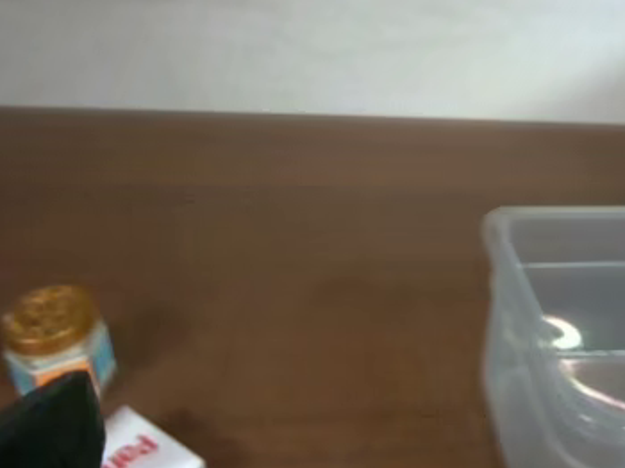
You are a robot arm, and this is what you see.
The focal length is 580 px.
1. How far from the camera would you say the small bottle located at column 54, row 329 is in centimeters?
26.3
2. is the small bottle located at column 54, row 329 more right than the gripper fingers
True or false?
false
